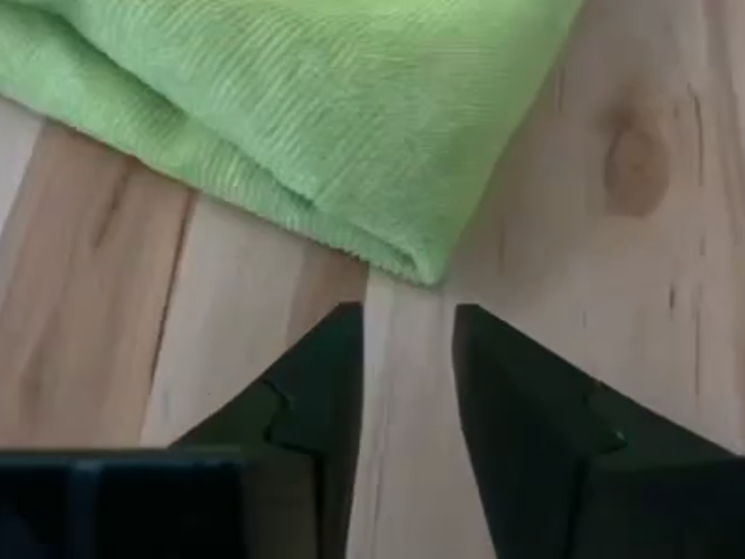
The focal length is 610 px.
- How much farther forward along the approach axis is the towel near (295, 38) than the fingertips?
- About 33 mm.
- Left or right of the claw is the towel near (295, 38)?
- Left.
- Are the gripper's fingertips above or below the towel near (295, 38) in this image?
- Below.
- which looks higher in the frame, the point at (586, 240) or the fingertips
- The point at (586, 240).
